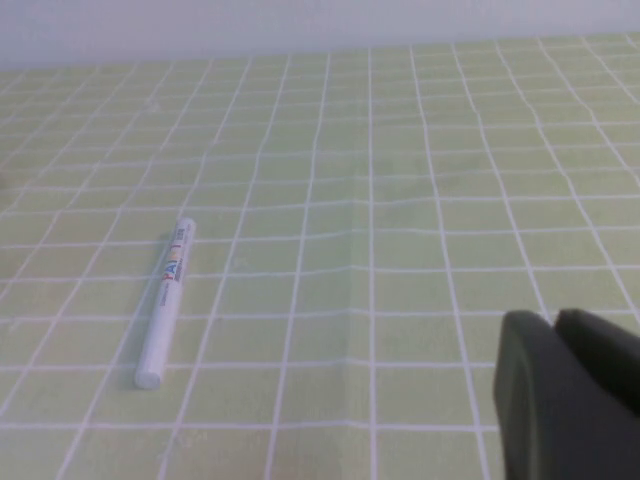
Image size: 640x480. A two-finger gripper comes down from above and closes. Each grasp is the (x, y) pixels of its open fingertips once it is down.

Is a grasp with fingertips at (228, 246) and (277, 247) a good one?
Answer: No

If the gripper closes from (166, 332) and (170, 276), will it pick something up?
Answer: No

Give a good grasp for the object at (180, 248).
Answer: [[153, 268], [204, 263]]

